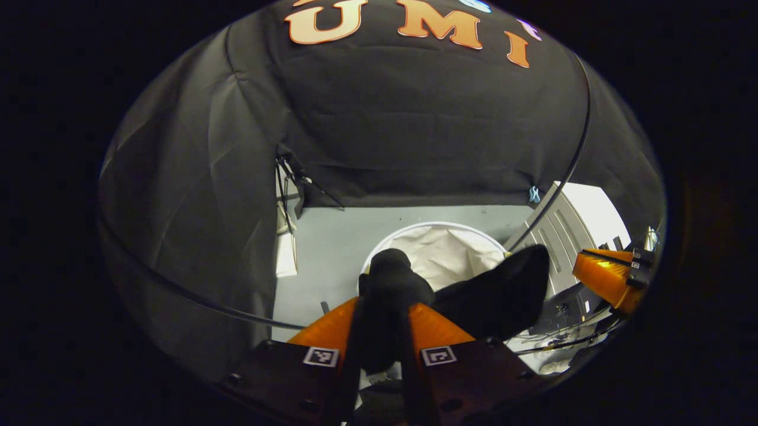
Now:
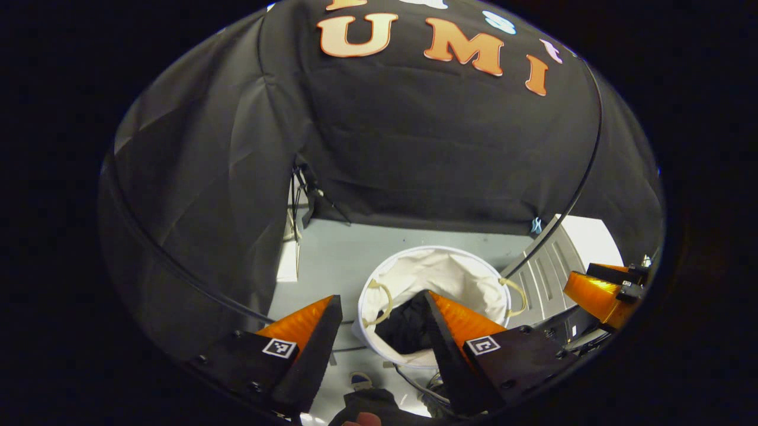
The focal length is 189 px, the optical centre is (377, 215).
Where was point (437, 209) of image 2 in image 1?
[431, 185]
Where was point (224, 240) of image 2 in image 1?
[217, 242]
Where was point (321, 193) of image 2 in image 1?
[309, 180]
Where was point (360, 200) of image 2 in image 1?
[350, 184]
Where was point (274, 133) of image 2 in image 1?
[252, 126]
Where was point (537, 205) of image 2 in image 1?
[533, 173]
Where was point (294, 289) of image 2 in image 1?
[295, 282]
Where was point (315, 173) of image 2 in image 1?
[300, 161]
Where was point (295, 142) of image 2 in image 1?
[275, 132]
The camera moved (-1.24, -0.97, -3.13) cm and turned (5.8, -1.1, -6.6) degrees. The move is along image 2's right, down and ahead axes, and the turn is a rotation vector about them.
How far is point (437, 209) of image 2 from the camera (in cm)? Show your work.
In image 1: (431, 185)
Lens distortion: small
Corrected for the turn = (431, 185) rotated by (-5.8, 1.1, 6.6) degrees = (436, 211)
Shift in y = 211 - 209 = 2 px, too small to triangulate
Depth by eye ≈ 100.2 cm
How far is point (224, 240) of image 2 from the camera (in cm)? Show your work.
In image 1: (217, 242)
Lens distortion: too large to triangulate
Depth by eye ≈ 52.7 cm
